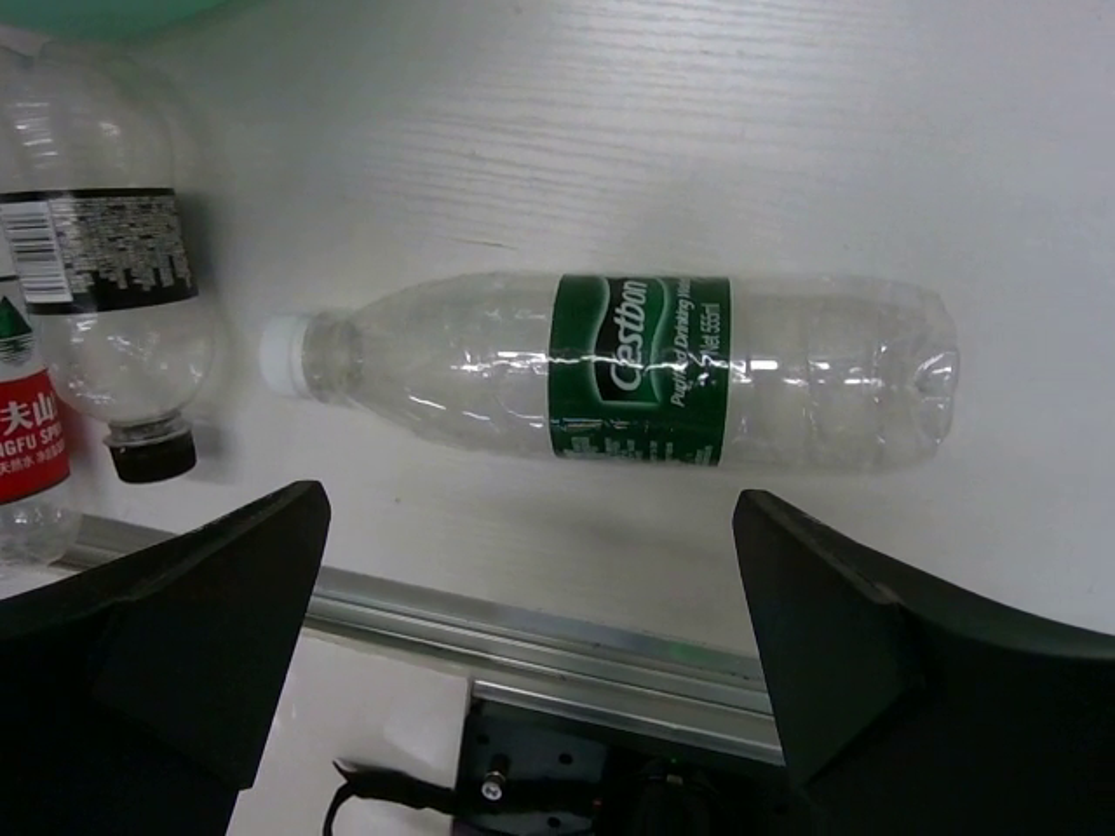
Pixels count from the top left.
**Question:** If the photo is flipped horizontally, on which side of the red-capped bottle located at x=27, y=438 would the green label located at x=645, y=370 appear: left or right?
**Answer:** left

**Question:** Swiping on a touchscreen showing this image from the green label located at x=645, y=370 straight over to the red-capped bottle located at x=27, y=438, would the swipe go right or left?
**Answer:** left

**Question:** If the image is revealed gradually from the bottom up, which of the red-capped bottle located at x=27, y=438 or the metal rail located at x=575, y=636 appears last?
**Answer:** the red-capped bottle

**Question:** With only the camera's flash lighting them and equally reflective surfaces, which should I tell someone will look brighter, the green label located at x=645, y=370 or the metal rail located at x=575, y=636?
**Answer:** the green label

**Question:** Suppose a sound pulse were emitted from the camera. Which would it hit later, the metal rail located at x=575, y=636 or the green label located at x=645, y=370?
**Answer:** the metal rail

